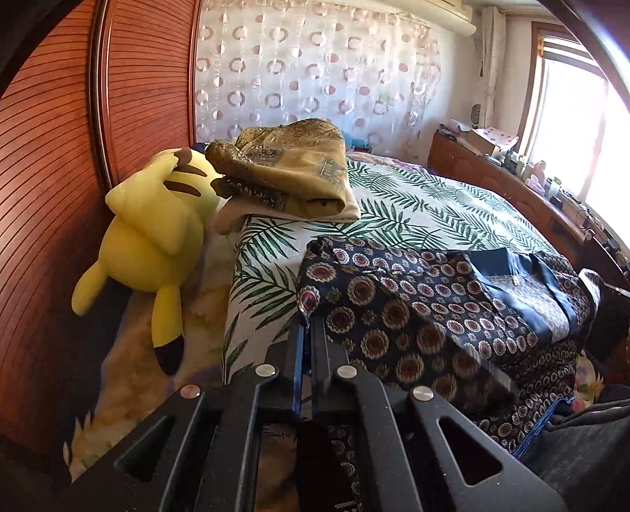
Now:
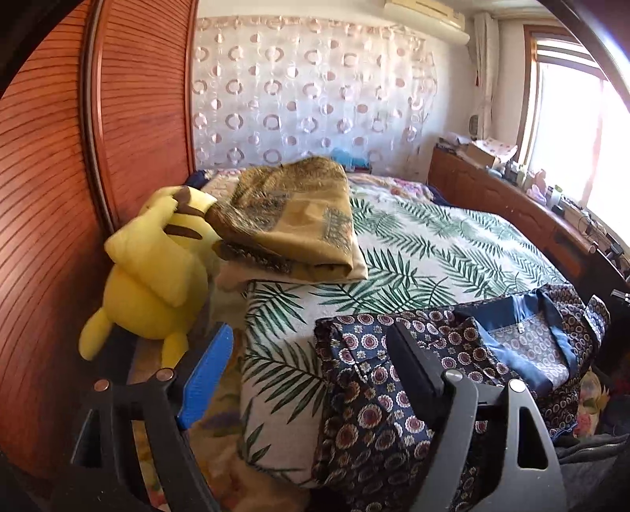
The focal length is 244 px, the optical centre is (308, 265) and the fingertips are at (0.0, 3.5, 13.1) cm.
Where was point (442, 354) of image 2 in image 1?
[436, 281]
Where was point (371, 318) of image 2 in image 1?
[362, 241]
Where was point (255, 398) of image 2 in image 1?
[241, 314]
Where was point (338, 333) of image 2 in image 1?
[329, 248]
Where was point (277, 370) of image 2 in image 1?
[266, 289]
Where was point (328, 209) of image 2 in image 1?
[323, 158]
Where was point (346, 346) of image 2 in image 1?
[336, 260]
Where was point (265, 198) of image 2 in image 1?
[263, 149]
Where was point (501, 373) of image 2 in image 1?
[498, 308]
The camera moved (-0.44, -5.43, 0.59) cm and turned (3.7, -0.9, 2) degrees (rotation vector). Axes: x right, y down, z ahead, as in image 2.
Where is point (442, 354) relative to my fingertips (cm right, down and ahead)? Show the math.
Match in image 1: (436, 281)
Lens distortion: too large to triangulate
Depth by eye: about 18.2 cm
Right of the camera: about 11.8 cm
Down from the camera: about 7.8 cm
From the fingertips = (right, down, depth) - fingertips = (11.8, 7.8, 18.2) - (0.0, 3.5, 13.1) = (11.8, 4.3, 5.1) cm
If I closed now, would that point be between the fingertips? no
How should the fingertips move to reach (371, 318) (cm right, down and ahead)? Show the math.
Match in image 1: (362, 241)
Lens distortion: small
With the camera's turn undone = (362, 241) rotated by (-3.7, 0.9, -2) degrees = (365, 255)
Disparity in y = 255 - 318 = -63 px
Pixels from centre = 255 - 265 = -10 px
Depth = (focal length * move down - pixels from centre * move ahead) / disparity = (244 * (-5.43) - (-10) * 0.59) / (-63) = (-1324.92 - (-5.9)) / (-63) = -1319.02 / (-63) = 20.9 cm
Right of the camera: about 5.5 cm
Down from the camera: about 4.6 cm
From the fingertips = (right, down, depth) - fingertips = (5.5, 4.6, 20.9) - (0.0, 3.5, 13.1) = (5.5, 1.1, 7.8) cm
If I closed now, would that point be between the fingertips? no
